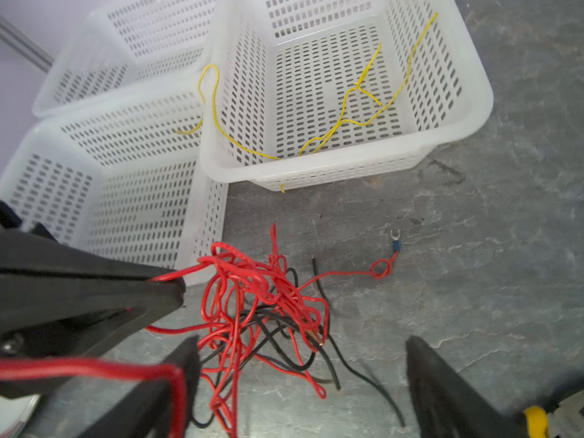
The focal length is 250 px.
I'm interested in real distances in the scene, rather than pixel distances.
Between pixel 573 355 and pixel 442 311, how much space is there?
0.097 meters

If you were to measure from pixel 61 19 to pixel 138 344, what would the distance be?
69.5 centimetres

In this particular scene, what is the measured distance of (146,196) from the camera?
0.412 metres

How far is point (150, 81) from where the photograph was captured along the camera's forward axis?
33.6 centimetres

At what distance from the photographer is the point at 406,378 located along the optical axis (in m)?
0.228

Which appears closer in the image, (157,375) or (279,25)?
(157,375)

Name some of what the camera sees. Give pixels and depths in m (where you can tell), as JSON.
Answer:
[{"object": "loose thin yellow cable", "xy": [341, 119]}, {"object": "small blue-sleeved fork terminal", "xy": [395, 243], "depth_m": 0.269}]

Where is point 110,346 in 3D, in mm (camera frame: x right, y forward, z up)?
(-96, 137, -63)

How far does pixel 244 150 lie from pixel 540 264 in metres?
0.325

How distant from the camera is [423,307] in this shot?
24.2 centimetres

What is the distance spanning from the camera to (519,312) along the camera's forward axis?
0.216m

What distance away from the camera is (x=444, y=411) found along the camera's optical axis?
6.6 centimetres

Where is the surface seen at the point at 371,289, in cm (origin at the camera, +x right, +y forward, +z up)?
(8.6, 26.2, -7.1)

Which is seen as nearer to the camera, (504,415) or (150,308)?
(150,308)

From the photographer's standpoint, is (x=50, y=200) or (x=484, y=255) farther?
(x=50, y=200)

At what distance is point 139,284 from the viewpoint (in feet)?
0.404

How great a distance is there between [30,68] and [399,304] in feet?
3.239

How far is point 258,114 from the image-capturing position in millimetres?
351
